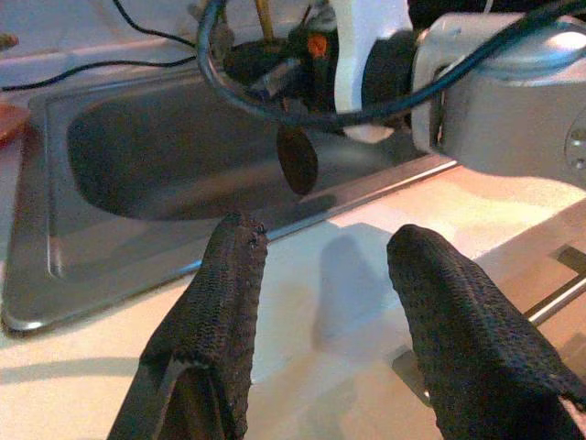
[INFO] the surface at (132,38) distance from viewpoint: 49cm
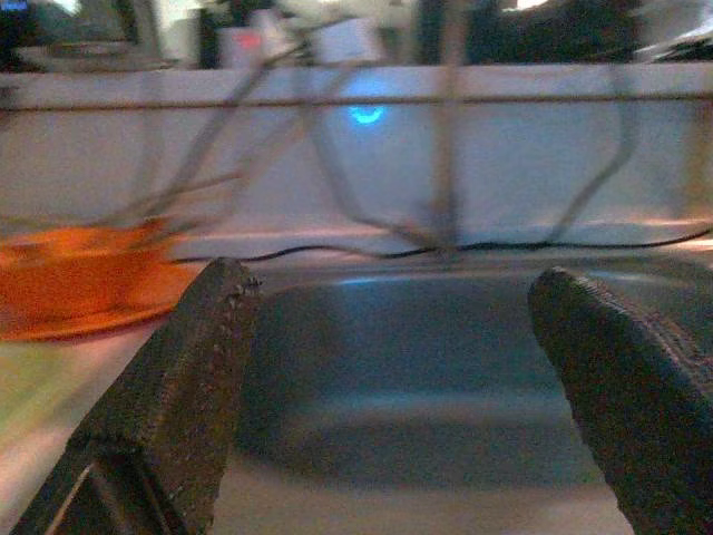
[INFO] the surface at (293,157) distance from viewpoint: 53cm
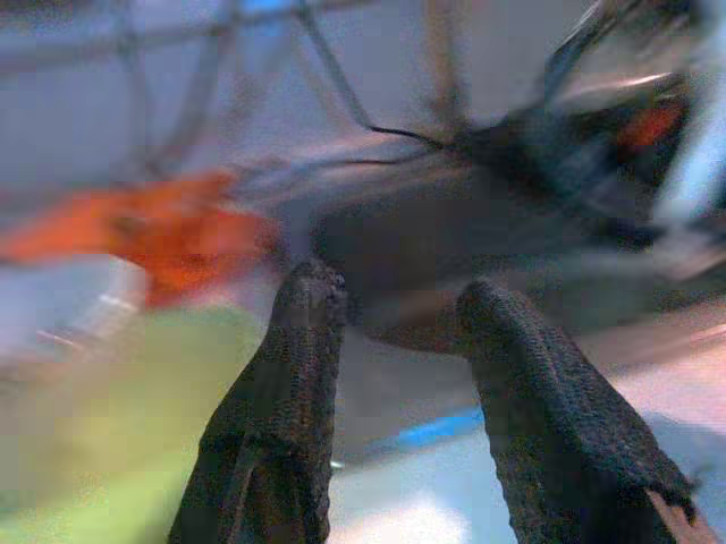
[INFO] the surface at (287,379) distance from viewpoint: 7cm
